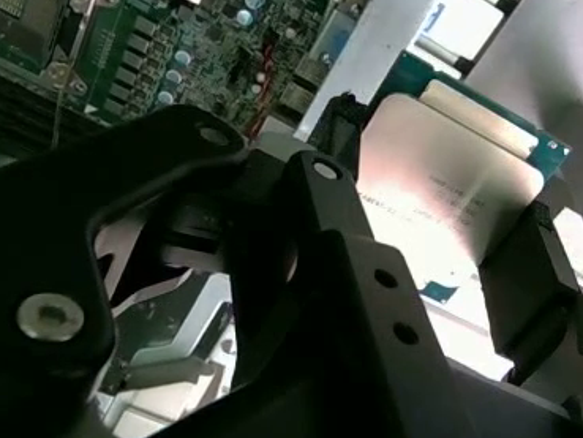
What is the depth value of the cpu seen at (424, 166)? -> Approx. 141mm
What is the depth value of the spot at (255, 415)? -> Approx. 71mm
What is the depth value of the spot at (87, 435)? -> Approx. 71mm
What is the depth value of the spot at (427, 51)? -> Approx. 344mm
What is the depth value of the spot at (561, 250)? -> Approx. 134mm
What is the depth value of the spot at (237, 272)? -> Approx. 112mm
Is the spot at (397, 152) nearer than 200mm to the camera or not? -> Yes
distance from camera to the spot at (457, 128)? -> Approx. 139mm
